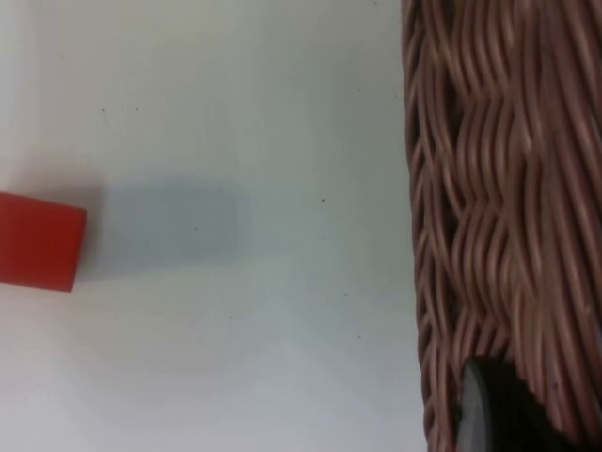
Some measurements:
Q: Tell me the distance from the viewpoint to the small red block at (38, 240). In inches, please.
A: 7.8 in
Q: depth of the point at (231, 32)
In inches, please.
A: 10.3 in
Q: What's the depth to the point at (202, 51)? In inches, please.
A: 10.0 in
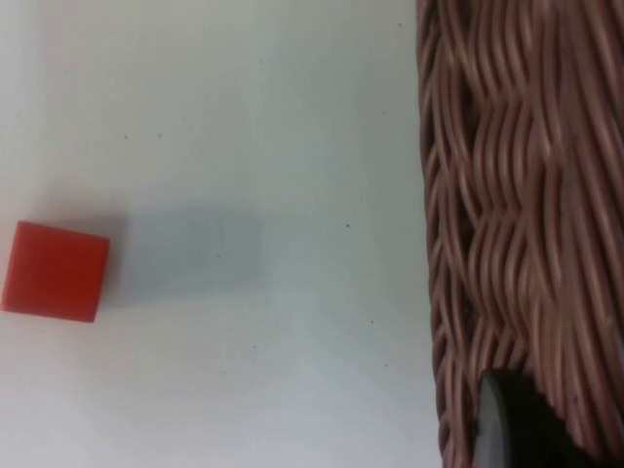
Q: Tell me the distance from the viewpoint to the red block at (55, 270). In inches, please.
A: 8.0 in
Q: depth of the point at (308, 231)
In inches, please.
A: 10.9 in
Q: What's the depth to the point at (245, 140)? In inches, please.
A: 10.4 in
